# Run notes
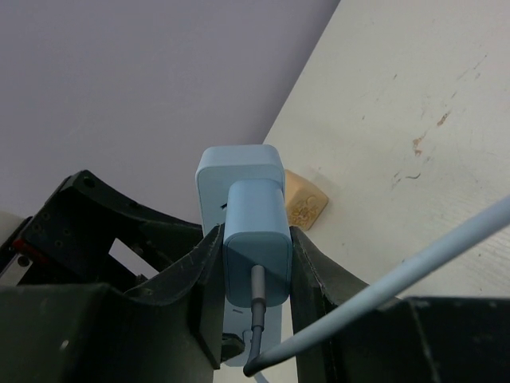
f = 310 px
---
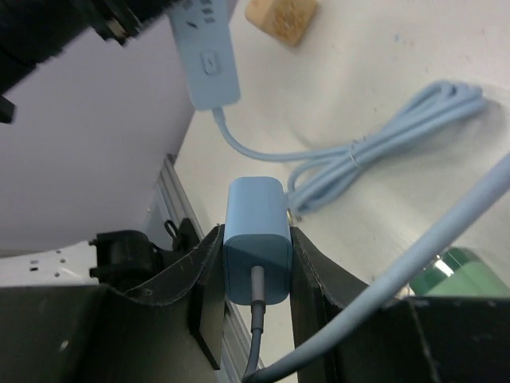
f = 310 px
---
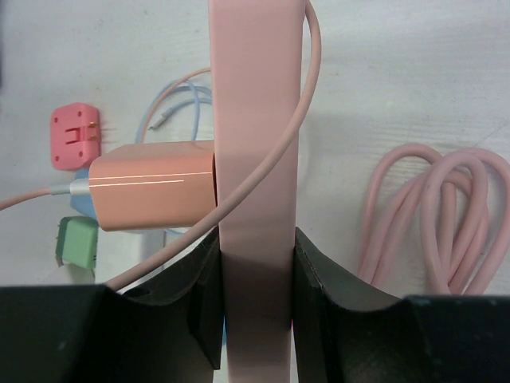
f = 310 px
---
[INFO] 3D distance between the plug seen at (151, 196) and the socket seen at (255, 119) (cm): 4.3
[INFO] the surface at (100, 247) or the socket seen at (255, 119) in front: socket seen at (255, 119)
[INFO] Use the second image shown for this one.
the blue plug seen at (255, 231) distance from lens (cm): 11.8
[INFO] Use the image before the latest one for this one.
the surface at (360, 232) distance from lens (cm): 27.5
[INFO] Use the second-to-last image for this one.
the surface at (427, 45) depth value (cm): 24.9
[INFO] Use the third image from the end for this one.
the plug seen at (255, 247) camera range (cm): 11.9
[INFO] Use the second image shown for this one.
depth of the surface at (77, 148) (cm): 58.9
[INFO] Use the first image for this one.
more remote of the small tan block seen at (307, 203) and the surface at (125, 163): surface at (125, 163)
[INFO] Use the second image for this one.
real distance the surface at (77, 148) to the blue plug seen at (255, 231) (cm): 59.4
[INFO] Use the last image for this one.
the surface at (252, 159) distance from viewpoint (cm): 9.9
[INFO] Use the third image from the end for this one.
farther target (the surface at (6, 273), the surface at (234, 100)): surface at (234, 100)
